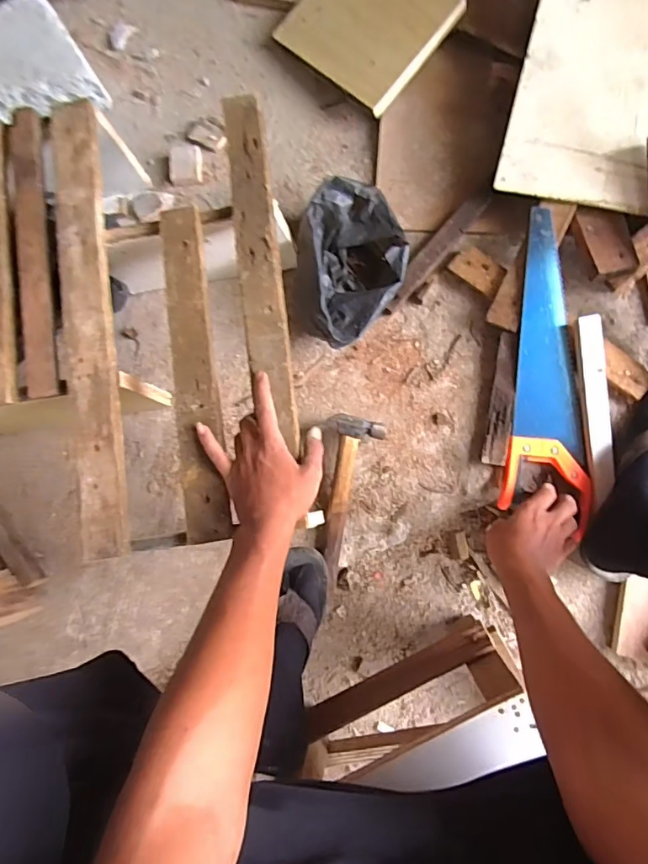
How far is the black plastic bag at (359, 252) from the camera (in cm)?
69.9
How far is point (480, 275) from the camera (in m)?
0.71
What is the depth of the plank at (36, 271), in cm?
60.6
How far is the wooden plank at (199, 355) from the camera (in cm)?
56.6
